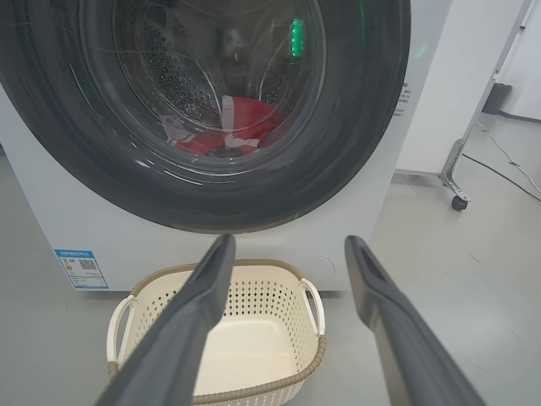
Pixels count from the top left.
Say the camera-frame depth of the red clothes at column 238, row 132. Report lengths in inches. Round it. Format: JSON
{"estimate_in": 18}

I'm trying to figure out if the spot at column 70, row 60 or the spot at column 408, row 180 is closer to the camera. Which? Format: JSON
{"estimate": "spot at column 70, row 60"}

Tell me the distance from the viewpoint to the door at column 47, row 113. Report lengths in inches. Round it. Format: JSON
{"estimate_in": 14}

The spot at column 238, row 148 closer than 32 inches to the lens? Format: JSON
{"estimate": true}

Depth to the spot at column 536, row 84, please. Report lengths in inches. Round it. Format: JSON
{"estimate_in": 93}

